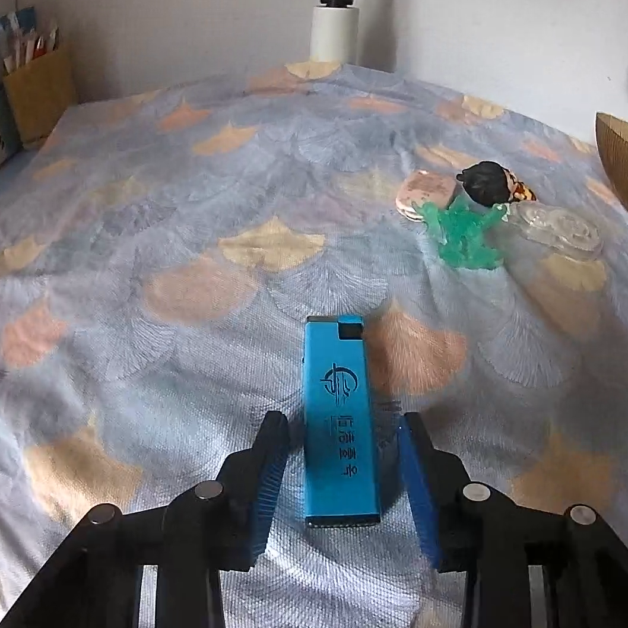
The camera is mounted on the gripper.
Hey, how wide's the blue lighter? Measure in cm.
2.2 cm
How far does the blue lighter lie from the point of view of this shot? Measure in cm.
10.4 cm
